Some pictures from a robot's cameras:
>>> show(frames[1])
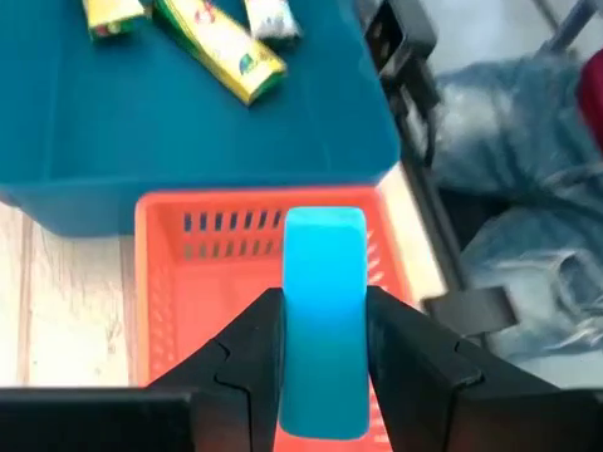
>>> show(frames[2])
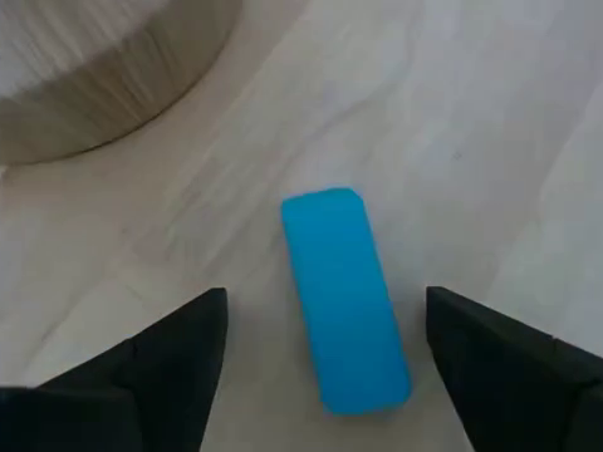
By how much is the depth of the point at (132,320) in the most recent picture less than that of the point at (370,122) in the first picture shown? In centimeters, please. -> 10.0 cm
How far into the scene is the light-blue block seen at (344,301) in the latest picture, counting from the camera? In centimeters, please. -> Approx. 10.1 cm
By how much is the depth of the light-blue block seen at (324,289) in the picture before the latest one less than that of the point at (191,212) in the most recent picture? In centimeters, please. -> 2.2 cm
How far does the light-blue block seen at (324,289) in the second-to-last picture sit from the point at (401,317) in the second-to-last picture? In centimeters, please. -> Approx. 1.9 cm
